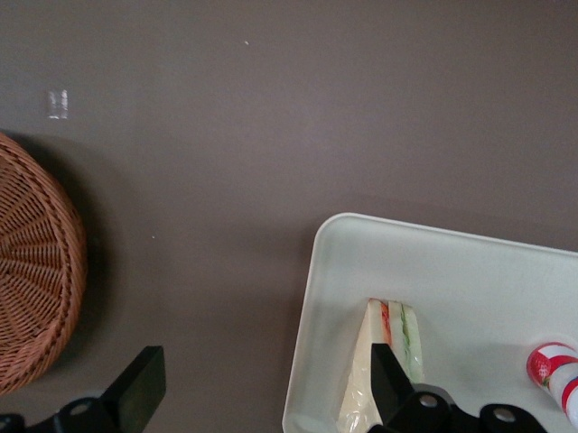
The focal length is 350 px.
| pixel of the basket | x=37, y=270 |
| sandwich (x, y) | x=360, y=370 |
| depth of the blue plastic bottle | Not in this picture |
